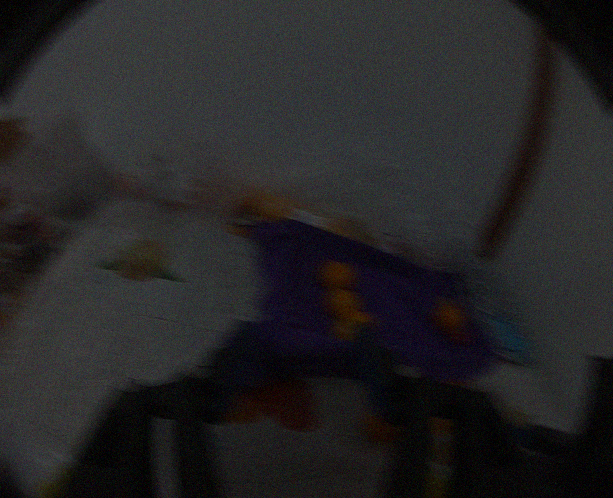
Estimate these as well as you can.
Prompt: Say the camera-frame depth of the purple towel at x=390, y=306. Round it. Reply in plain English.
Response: From the lens, the purple towel at x=390, y=306 is about 0.31 m away.

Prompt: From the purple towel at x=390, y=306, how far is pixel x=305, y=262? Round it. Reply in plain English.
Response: A string stretched from the purple towel at x=390, y=306 to pixel x=305, y=262 would measure 0.13 m.

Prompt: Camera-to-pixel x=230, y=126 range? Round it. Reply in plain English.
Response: The distance between the lens and pixel x=230, y=126 is 0.37 m.

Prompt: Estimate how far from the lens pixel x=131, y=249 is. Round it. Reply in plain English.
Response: Pixel x=131, y=249 is at a depth of 0.20 m.

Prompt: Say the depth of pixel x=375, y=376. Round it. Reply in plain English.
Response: In camera coordinates, pixel x=375, y=376 has a depth of 0.08 m.

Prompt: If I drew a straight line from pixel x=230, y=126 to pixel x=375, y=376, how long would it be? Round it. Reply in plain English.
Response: The distance separating pixel x=230, y=126 and pixel x=375, y=376 is roughly 0.45 m.

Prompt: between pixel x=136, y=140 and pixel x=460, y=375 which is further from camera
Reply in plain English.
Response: Checking pixel x=136, y=140 against pixel x=460, y=375, the farther from the camera turns out to be pixel x=136, y=140.

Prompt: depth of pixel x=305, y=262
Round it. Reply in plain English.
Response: Pixel x=305, y=262 has a depth from the camera of 0.31 m.

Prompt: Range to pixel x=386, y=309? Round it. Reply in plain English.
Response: The camera's distance to pixel x=386, y=309 comes out to 0.30 m.

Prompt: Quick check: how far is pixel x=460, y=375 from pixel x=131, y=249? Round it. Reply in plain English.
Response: Pixel x=460, y=375 and pixel x=131, y=249 sit about 0.41 m from each other.

